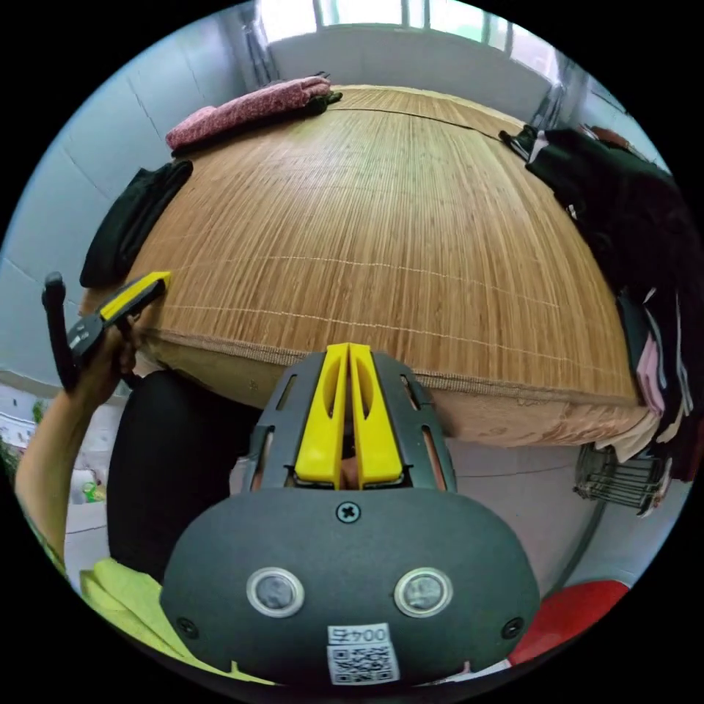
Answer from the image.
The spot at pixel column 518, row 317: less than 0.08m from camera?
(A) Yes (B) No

B

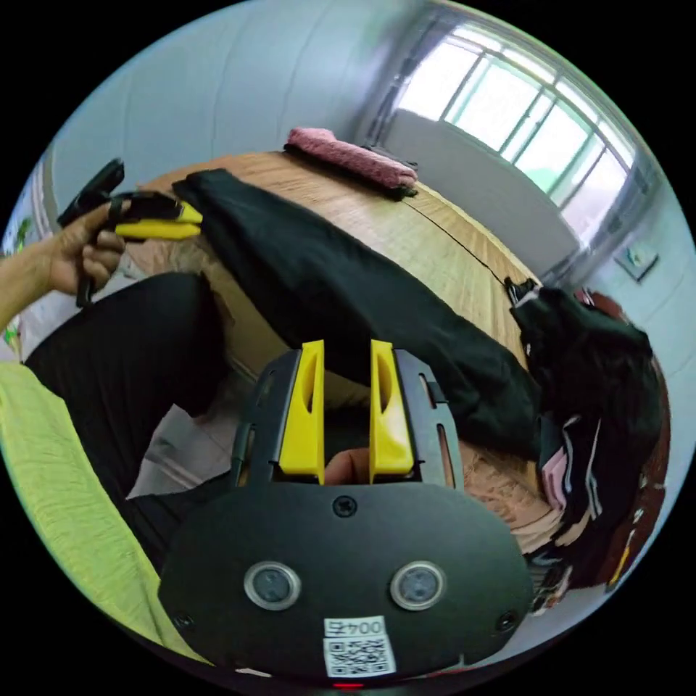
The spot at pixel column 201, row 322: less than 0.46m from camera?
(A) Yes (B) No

A

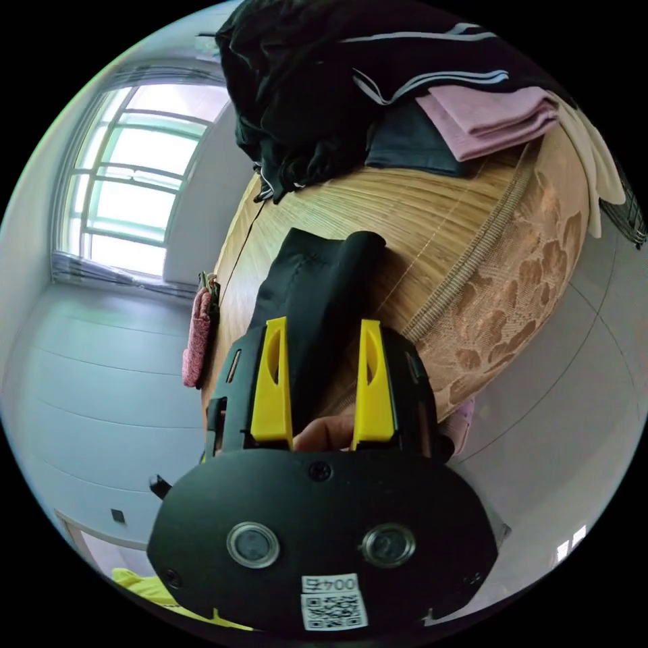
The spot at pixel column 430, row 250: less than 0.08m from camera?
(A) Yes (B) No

B

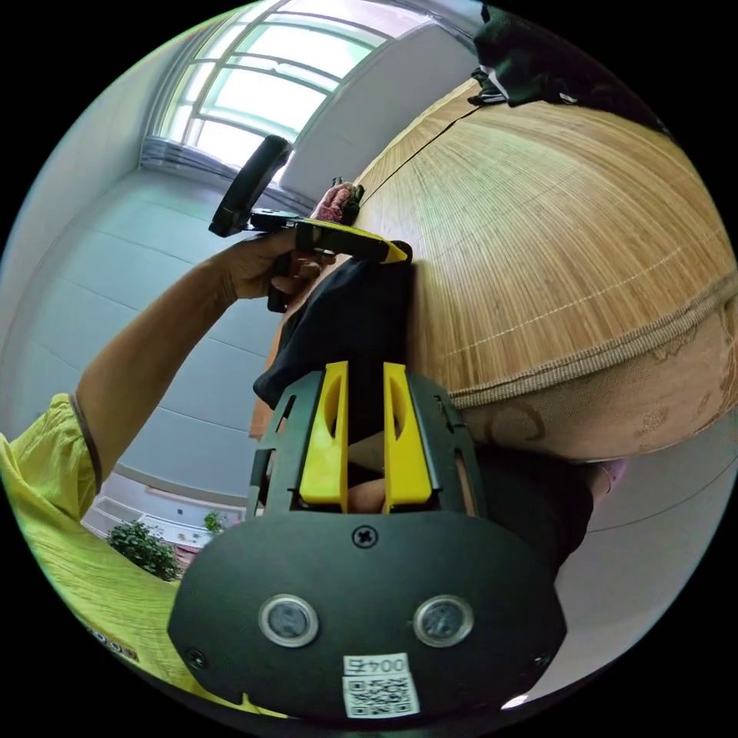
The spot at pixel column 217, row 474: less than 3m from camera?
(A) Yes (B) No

A

